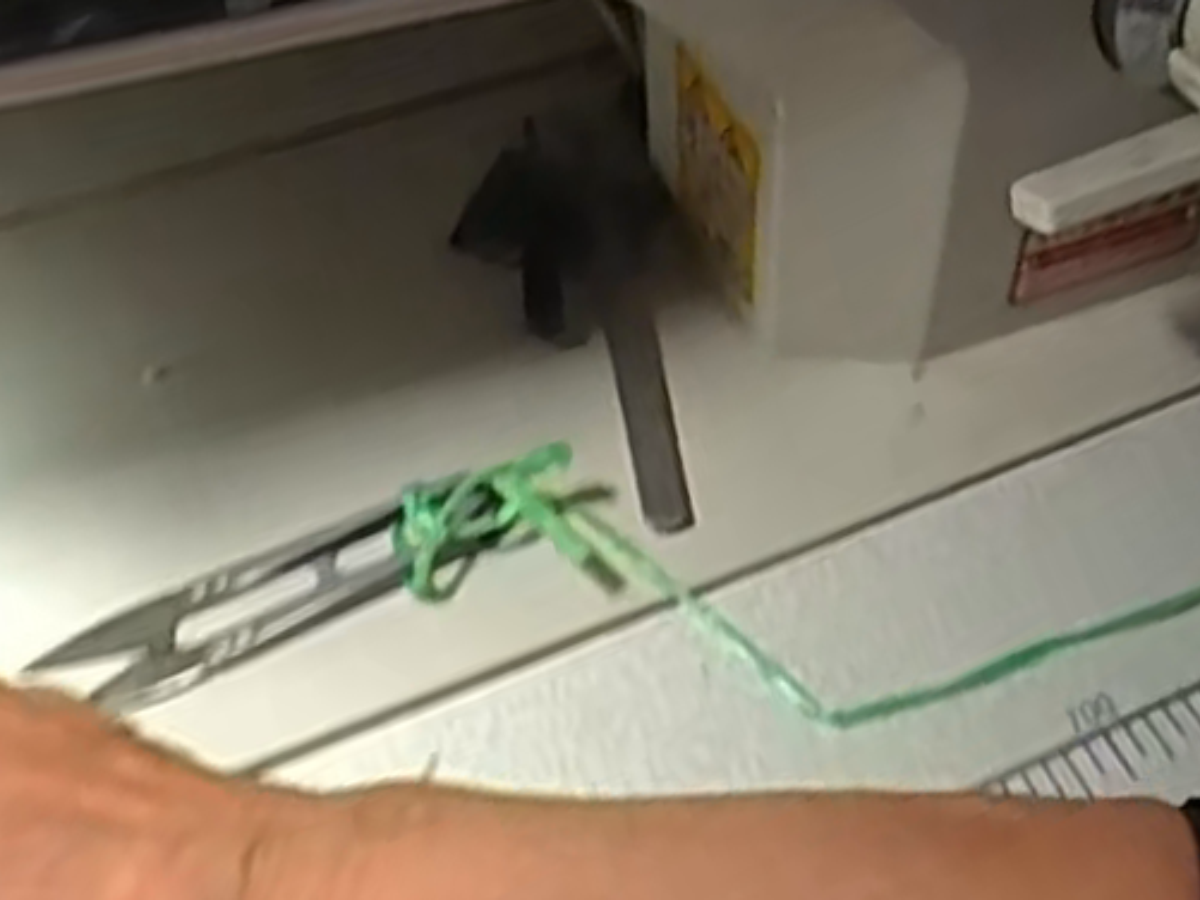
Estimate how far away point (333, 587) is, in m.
0.347
